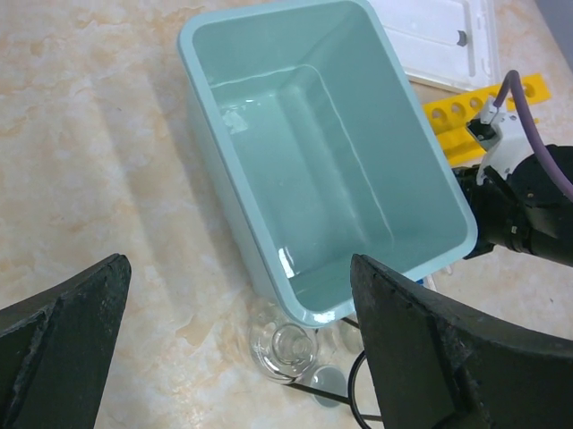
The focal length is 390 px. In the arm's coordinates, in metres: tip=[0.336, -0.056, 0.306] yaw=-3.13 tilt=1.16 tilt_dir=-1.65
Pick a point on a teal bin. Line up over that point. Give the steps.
Teal bin: pixel (336, 185)
Spot straight below the gripper: (182, 305)
Gap right in the picture ≈ 0.191 m
Gap up in the picture ≈ 0.154 m
Picture right, in the arm's axes = (cos(yaw), sin(yaw)) = (cos(-3.13), sin(-3.13)) = (-1.000, -0.012)
Picture up, in the arm's axes = (-sin(yaw), cos(yaw)) = (0.012, -1.000)
Move = gap right × picture right + gap up × picture up = 0.191 × (-1.000, -0.012) + 0.154 × (0.012, -1.000) = (-0.189, -0.156) m
Goal = tip + move = (0.336, -0.056) + (-0.189, -0.156) = (0.147, -0.212) m
Length of the move = √((-0.189)² + (-0.156)²) = 0.245 m
Already lined up (within 0.02 m)? 0.245 ≥ 0.02, so no
